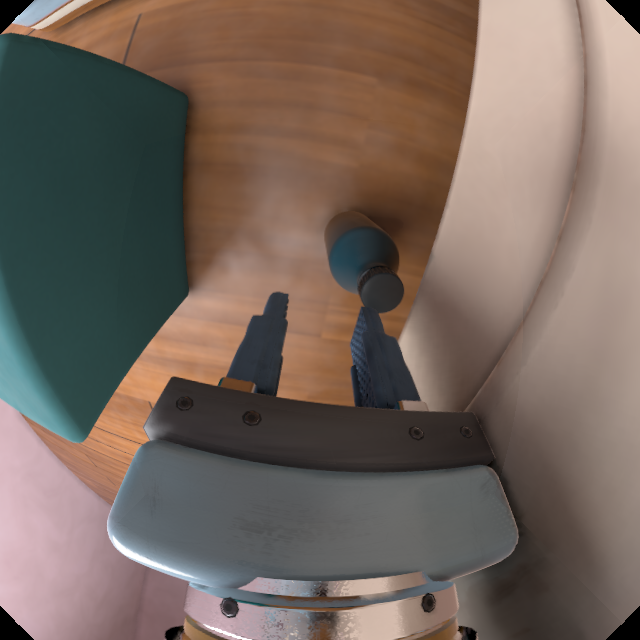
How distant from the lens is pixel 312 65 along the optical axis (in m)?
0.206

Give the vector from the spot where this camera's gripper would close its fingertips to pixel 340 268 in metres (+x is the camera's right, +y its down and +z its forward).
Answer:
(0.017, -0.044, 0.065)

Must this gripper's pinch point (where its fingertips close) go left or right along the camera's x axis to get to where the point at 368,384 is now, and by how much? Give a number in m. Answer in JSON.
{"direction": "right", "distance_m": 0.021}

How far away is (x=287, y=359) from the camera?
17.15 inches

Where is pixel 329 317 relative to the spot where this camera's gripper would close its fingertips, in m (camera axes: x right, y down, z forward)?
(0.014, -0.004, 0.241)

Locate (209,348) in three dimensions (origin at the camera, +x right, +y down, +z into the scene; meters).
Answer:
(-0.193, 0.050, 0.421)

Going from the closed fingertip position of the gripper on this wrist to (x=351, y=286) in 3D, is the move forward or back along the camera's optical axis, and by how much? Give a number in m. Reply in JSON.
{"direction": "forward", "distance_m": 0.068}

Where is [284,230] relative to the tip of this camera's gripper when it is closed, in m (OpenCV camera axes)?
(-0.047, -0.117, 0.169)

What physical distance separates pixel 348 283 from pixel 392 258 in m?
0.044

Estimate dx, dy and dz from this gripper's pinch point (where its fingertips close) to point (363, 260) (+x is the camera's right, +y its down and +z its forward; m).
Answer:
(0.034, -0.047, 0.045)

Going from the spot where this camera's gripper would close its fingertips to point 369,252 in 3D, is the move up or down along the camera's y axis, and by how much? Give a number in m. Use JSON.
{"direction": "up", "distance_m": 0.054}

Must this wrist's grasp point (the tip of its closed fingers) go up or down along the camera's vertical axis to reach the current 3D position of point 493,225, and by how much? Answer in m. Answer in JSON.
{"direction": "up", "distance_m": 0.043}

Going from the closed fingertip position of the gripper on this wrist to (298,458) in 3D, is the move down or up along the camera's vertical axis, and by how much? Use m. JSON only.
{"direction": "down", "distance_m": 0.030}

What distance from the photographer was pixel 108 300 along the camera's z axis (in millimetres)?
171

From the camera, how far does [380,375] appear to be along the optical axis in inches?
3.83

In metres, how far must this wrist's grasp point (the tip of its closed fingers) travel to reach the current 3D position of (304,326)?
0.249

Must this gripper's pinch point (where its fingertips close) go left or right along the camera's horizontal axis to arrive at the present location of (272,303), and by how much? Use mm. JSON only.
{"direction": "left", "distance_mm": 25}

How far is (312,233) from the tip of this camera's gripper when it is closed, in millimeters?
207

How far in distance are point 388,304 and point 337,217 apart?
0.161 metres

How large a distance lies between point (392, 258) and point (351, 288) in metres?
0.045
